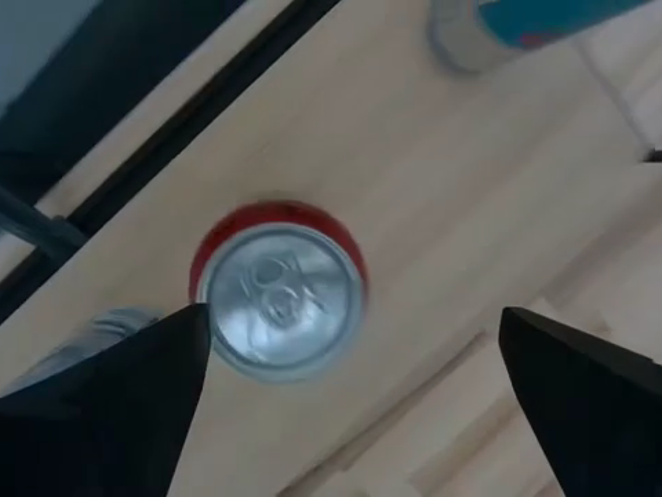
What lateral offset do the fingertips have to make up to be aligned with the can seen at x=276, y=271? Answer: That's 2.6 cm to the left.
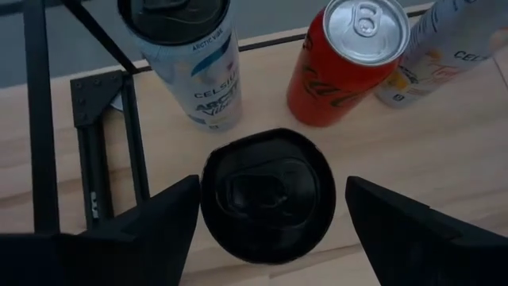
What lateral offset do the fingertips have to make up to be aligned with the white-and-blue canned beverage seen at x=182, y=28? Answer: That's 4.4 cm to the left.
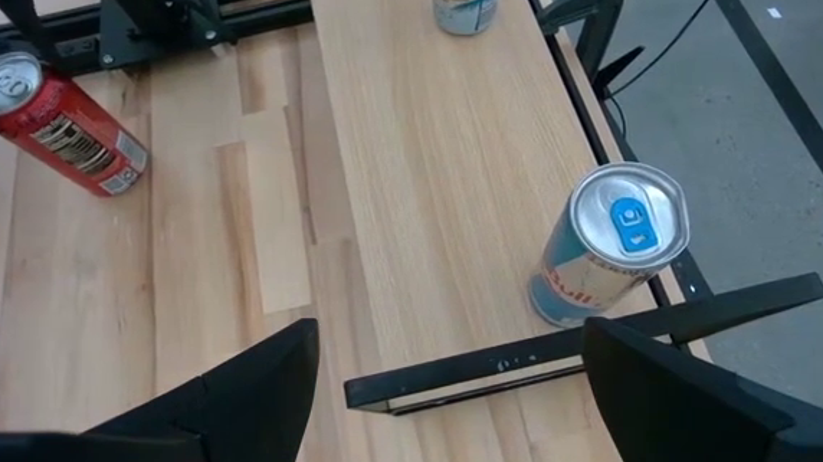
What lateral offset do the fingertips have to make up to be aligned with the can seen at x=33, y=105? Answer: That's 28.3 cm to the left.
